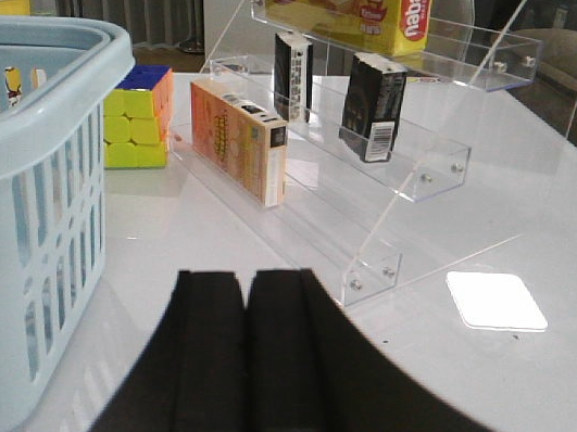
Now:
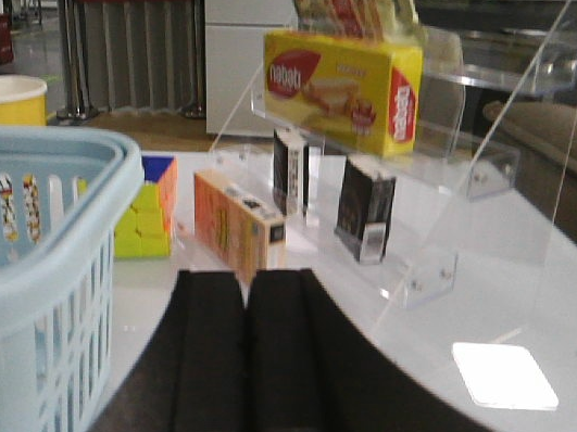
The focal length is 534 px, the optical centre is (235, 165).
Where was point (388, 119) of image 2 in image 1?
[400, 14]
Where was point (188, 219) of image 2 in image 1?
[185, 131]
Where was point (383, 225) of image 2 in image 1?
[391, 123]
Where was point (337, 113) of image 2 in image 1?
[344, 12]
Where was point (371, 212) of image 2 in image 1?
[379, 109]
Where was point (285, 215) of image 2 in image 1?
[286, 120]
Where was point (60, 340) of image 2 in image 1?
[47, 223]
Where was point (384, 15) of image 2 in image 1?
out of view
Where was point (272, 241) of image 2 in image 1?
[273, 145]
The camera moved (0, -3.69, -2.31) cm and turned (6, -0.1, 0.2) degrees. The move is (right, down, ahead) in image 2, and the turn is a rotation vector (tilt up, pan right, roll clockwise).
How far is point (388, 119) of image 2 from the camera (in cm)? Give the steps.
Same point in image 1: (400, 14)
Lens distortion: small
With the camera's turn undone = (400, 14) rotated by (-6, 0.1, -0.2) degrees = (397, 72)
Shift in y = 72 - 119 = -47 px
Pixels from centre = 72 - 165 = -93 px
Depth = (focal length × move down - pixels from centre × move ahead) / shift = (534 × (-3.69) - (-93) × (-2.31)) / (-47) = (-1970.46 - 214.83) / (-47) = -2185.29 / (-47) = 46.5 cm
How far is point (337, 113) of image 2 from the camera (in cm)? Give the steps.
Same point in image 1: (344, 12)
Lens distortion: small
With the camera's turn undone = (344, 12) rotated by (-6, 0.1, -0.2) degrees = (342, 71)
Shift in y = 71 - 113 = -42 px
Pixels from centre = 71 - 165 = -94 px
Depth = (focal length × move down - pixels from centre × move ahead) / shift = (534 × (-3.69) - (-94) × (-2.31)) / (-42) = (-1970.46 - 217.14) / (-42) = -2187.6 / (-42) = 52.1 cm
